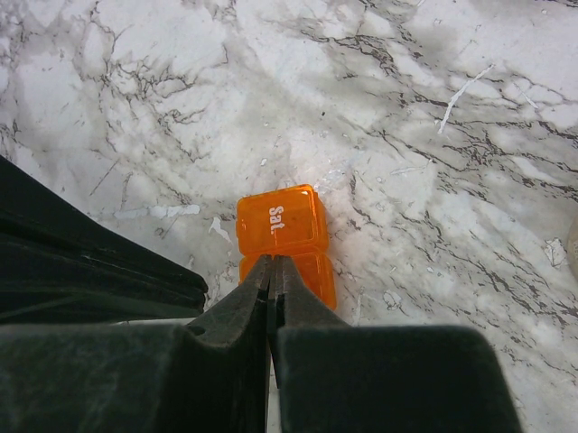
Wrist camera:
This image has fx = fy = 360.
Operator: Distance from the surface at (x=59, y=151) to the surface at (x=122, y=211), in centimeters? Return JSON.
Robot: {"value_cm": 8.5}
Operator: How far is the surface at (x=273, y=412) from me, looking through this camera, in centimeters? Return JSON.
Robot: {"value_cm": 6.9}
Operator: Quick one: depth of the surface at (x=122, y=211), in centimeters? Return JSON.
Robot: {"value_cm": 22.2}
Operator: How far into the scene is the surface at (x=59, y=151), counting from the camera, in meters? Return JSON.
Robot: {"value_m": 0.257}
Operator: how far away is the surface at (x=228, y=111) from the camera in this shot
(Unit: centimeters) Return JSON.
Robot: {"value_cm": 21.5}
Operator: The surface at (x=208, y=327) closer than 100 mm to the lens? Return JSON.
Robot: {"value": true}
